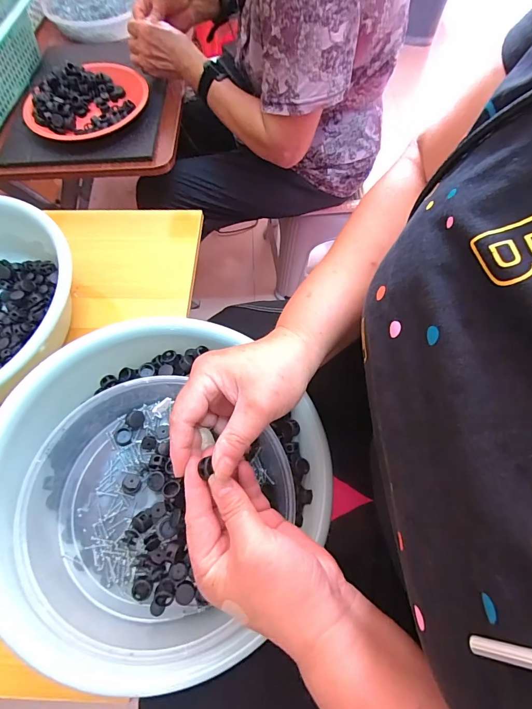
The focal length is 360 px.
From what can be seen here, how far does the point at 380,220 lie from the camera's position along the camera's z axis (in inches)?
12.05

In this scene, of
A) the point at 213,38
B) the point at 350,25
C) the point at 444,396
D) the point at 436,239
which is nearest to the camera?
the point at 444,396

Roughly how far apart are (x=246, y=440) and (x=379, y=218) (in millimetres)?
213

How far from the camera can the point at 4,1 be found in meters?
0.85

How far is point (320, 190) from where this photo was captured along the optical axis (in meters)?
0.74

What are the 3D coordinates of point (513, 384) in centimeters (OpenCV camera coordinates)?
(9.2, 1.1, 13.6)

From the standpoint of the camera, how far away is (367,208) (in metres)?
0.32

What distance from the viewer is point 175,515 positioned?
33.3cm

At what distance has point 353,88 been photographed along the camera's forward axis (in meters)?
0.60

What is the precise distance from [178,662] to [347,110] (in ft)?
2.56

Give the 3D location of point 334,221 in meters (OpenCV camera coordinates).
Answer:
(0.161, -0.313, 0.852)

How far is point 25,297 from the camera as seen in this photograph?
1.683 feet

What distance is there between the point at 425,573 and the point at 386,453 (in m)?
0.06

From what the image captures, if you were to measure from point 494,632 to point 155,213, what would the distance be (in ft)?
2.06

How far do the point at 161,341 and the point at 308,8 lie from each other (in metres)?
0.47

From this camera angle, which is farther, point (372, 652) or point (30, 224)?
point (30, 224)

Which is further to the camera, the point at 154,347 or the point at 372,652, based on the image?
the point at 154,347

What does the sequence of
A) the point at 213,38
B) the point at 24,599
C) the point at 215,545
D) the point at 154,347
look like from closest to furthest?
the point at 215,545 < the point at 24,599 < the point at 154,347 < the point at 213,38

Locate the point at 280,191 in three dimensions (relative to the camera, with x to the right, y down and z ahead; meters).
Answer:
(0.029, -0.334, 0.744)

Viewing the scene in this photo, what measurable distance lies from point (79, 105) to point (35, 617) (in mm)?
787

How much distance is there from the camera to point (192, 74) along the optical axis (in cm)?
64.9

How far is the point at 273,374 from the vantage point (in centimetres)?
25.9
